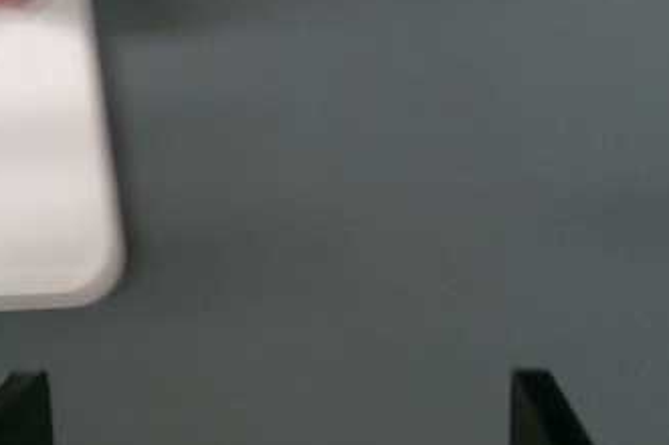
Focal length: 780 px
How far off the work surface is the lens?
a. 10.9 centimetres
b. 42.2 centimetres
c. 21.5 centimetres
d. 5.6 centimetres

b

